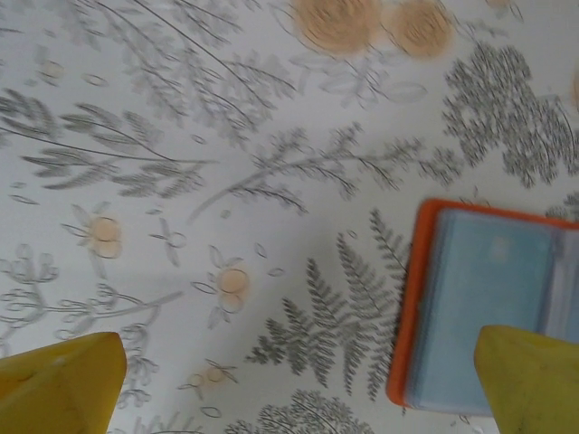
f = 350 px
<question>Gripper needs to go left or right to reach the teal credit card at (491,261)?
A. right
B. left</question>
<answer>A</answer>
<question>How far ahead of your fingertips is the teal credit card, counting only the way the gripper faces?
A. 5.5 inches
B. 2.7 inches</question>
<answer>B</answer>
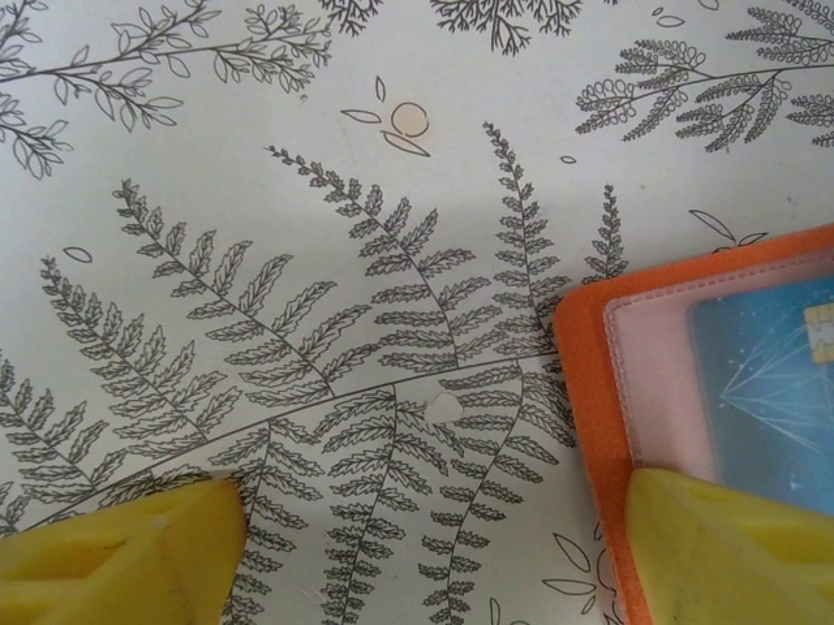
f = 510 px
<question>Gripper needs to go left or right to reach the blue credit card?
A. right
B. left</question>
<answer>A</answer>
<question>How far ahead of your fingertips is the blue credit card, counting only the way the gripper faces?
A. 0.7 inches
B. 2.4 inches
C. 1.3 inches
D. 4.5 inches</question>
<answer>A</answer>
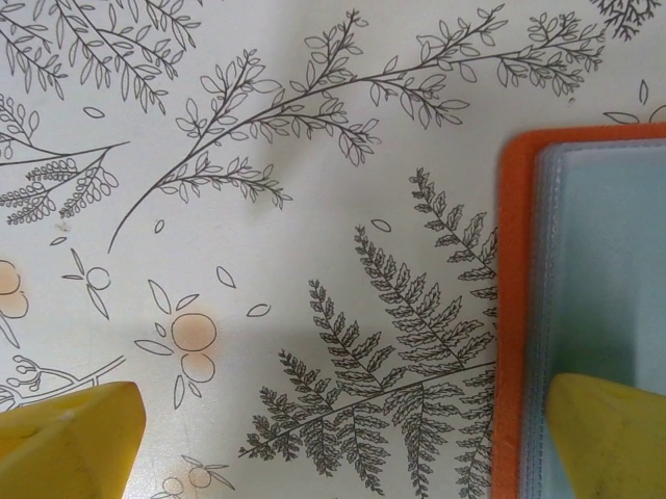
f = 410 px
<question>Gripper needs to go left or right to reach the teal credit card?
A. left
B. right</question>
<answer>B</answer>
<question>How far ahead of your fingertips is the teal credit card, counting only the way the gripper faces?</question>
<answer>0.3 inches</answer>
